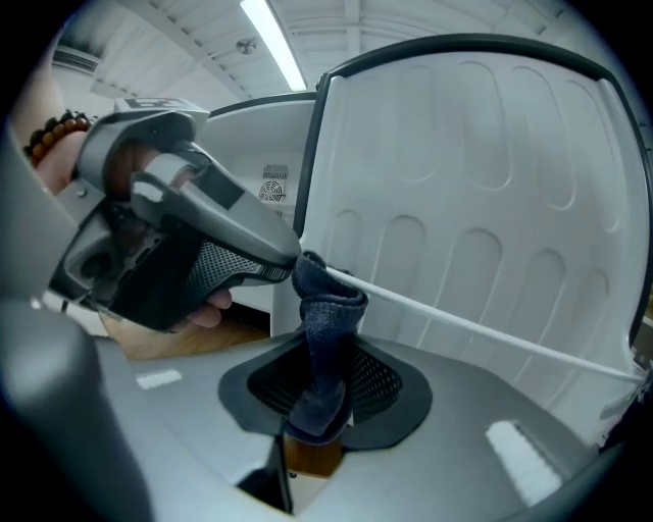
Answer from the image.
From where the picture was taken, the open fridge door at (458, 194) is about 95 millimetres away.
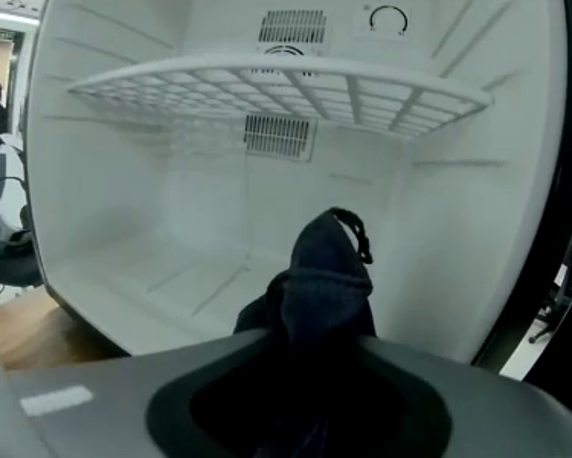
From where the picture was taken, the dark navy fabric cloth at (325, 272) is about 99 millimetres away.
